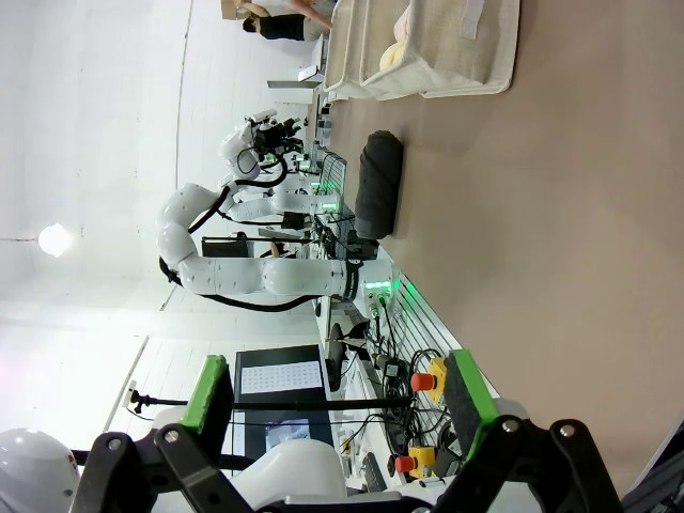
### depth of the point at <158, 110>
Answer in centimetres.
Approx. 424.5 cm.

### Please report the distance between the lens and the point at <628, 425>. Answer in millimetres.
Approx. 213 mm.

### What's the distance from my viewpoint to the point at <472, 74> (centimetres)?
Approx. 37.7 cm.

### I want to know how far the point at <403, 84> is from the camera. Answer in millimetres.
Approx. 494 mm.

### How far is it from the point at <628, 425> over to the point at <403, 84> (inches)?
Approx. 18.9 in.

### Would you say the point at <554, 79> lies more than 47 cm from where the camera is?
No.

